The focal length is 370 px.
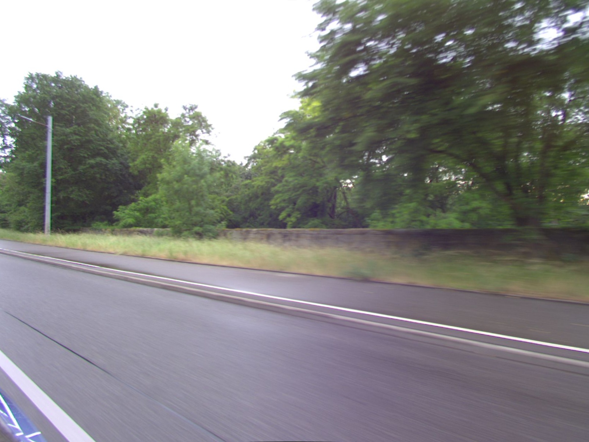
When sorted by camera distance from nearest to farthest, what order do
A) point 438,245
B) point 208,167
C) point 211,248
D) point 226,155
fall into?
point 438,245 < point 211,248 < point 208,167 < point 226,155

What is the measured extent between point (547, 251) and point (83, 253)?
63.9 ft

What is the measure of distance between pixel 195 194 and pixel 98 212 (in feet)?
74.7

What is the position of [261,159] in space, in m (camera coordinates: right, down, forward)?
(-2.87, -5.26, 32.17)

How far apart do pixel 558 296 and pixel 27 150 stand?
40499 mm

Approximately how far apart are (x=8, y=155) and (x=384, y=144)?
1459 inches

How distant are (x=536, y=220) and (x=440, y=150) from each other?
9.65ft

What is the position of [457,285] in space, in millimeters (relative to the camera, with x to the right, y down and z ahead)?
(3214, 1241, 7262)

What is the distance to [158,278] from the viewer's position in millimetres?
9708

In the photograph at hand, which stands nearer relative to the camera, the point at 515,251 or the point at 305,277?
the point at 305,277

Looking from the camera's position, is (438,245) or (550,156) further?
(438,245)

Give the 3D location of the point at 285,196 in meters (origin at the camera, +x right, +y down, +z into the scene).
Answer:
(-0.70, -1.76, 27.37)

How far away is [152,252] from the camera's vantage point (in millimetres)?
15621

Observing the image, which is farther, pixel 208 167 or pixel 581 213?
pixel 208 167

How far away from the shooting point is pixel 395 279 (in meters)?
8.17

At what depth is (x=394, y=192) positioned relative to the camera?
428 inches

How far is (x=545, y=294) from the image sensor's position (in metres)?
6.23

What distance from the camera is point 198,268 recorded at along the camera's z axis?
1175 cm

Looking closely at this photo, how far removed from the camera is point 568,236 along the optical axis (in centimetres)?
1010

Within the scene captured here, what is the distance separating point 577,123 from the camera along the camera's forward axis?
931 cm

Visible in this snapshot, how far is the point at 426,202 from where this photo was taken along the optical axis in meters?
12.9

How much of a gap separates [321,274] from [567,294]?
511 cm

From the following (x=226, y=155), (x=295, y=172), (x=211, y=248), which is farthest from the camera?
(x=226, y=155)
